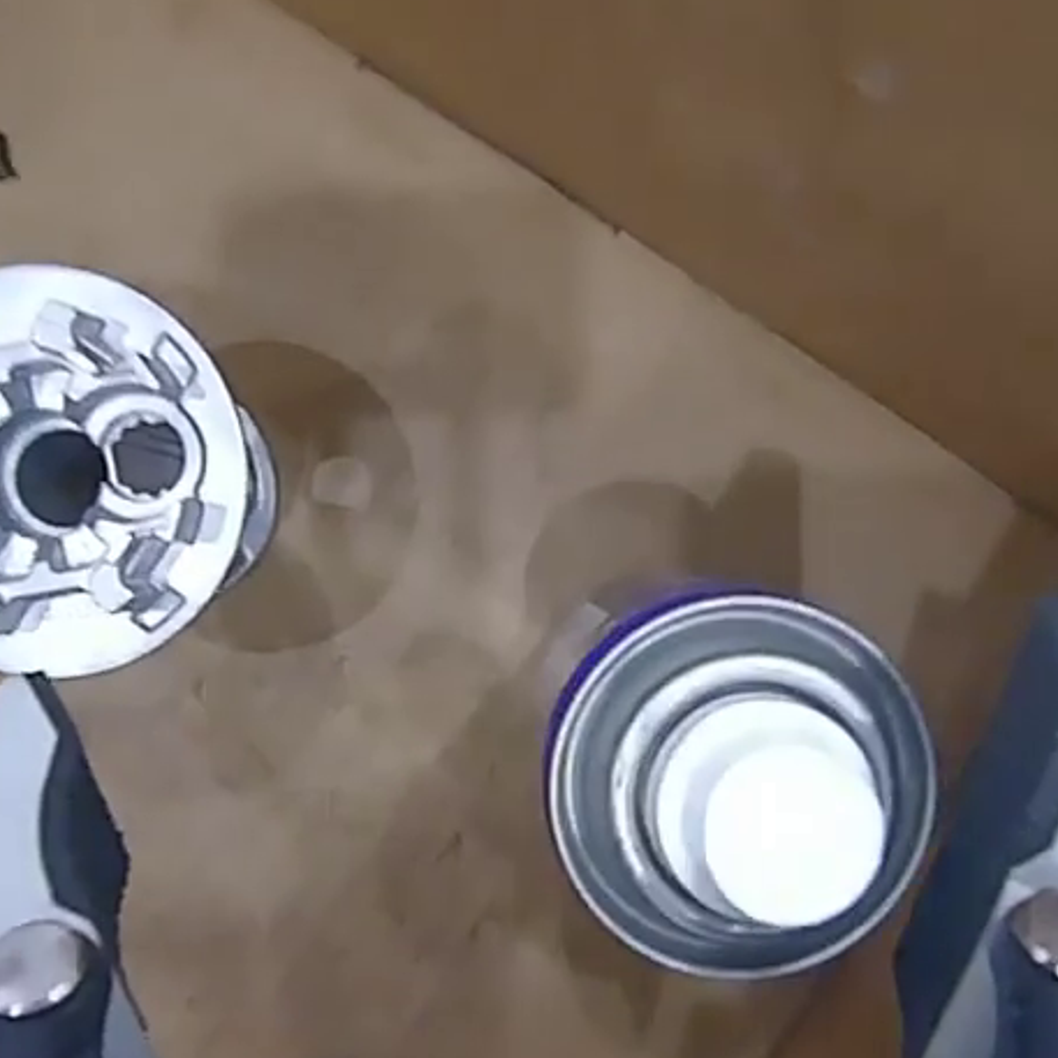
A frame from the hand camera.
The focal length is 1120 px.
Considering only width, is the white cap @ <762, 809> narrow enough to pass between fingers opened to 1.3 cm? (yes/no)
no
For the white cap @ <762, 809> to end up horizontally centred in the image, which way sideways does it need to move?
left
